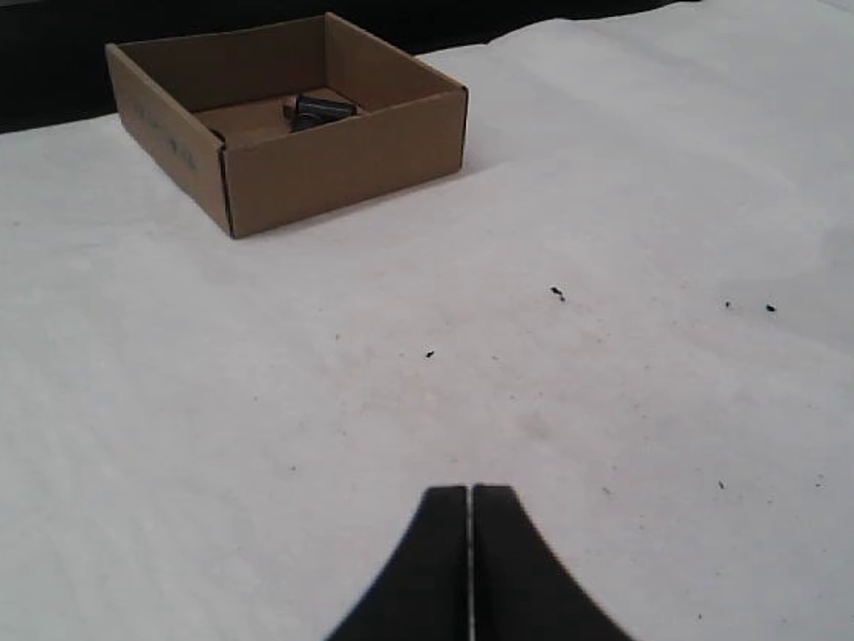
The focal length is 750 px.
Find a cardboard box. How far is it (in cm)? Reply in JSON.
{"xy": [399, 111], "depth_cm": 40.1}
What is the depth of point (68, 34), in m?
0.495
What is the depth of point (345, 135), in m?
0.388
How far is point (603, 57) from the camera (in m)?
0.624
